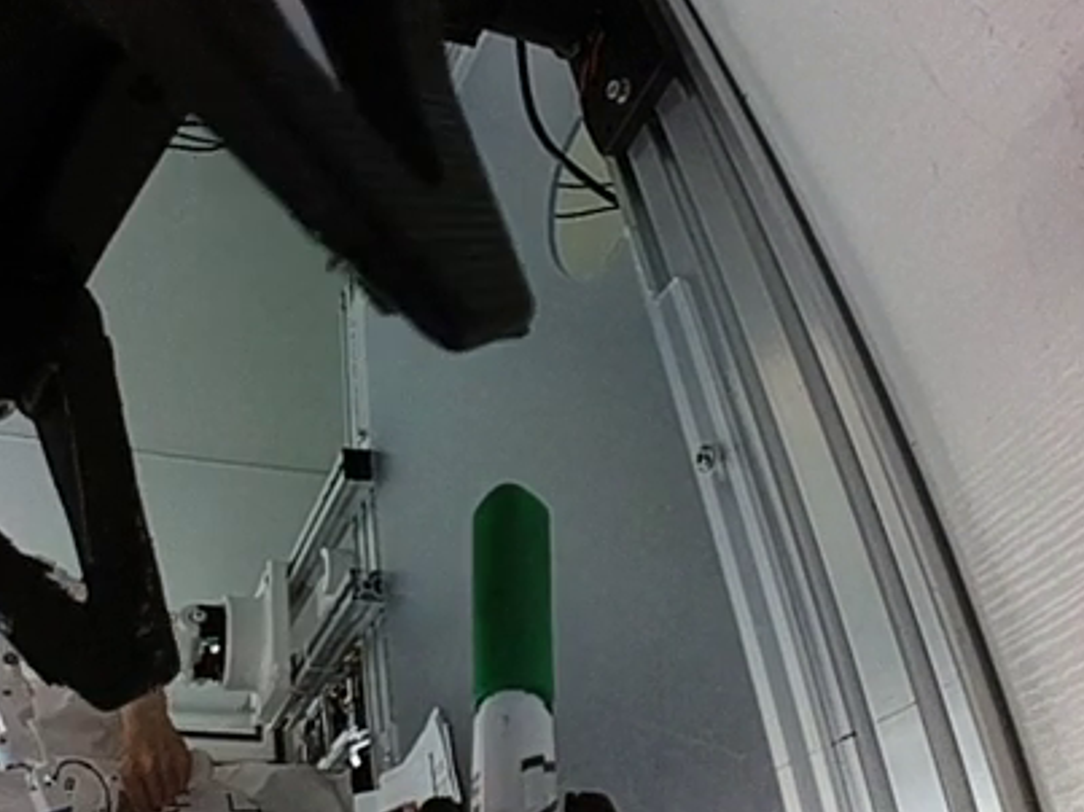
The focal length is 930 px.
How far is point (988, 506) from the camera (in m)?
0.249
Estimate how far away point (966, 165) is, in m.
0.272
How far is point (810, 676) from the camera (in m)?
0.289
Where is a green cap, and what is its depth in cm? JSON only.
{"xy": [515, 522], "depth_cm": 13.9}
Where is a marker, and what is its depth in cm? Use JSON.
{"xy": [515, 797], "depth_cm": 9.5}
